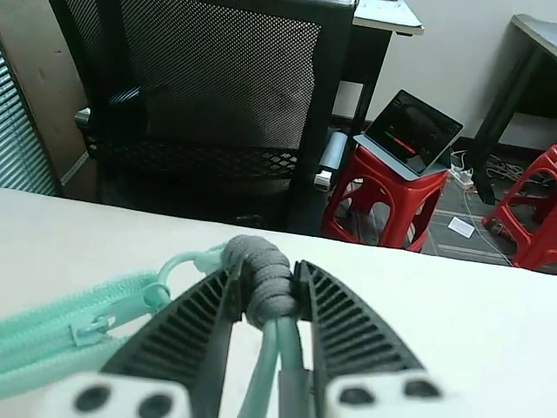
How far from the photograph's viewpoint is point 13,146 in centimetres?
108.7

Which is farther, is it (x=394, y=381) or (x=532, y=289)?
(x=532, y=289)

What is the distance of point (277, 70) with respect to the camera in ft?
2.240

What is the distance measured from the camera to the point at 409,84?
2.240 meters

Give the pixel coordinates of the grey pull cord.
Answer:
[257,256]

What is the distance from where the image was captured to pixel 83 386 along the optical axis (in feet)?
0.248

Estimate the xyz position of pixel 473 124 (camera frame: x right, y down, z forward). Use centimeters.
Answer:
(109.8, -50.4, 233.3)

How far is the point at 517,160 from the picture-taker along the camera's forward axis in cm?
233.2

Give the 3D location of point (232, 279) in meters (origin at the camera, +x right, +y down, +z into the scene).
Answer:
(-0.018, 0.023, 0.127)

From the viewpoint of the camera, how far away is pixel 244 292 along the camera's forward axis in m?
0.136

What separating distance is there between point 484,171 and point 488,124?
256 millimetres

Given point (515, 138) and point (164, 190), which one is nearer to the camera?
point (164, 190)

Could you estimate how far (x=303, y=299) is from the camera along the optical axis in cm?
13.0

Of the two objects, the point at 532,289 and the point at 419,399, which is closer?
the point at 419,399

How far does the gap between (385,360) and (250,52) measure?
646mm

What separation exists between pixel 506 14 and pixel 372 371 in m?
2.394

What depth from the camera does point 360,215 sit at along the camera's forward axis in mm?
1632

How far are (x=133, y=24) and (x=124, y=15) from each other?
0.061 ft
